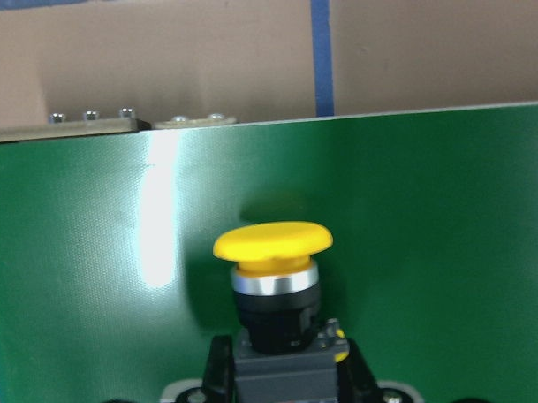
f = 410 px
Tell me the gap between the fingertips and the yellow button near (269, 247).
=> About 5.2cm from the yellow button near (269, 247).
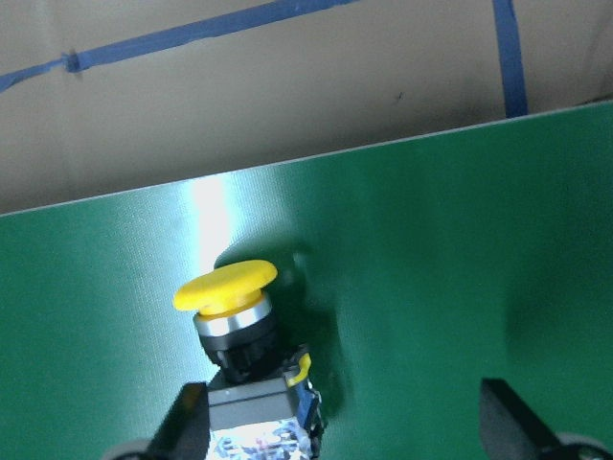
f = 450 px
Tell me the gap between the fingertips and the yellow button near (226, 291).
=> About 5.4cm from the yellow button near (226, 291).
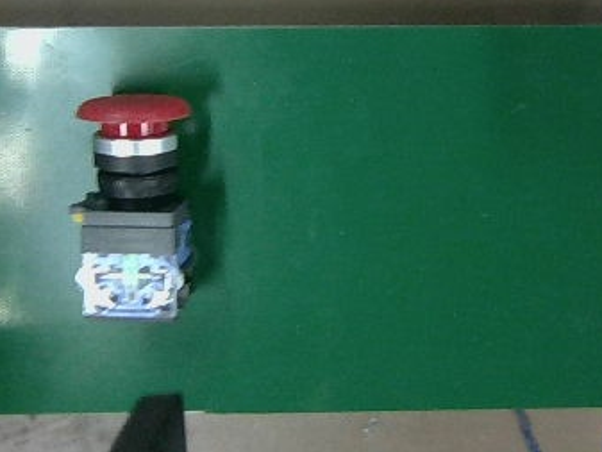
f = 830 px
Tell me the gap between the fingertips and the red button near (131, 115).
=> About 17.1cm from the red button near (131, 115).
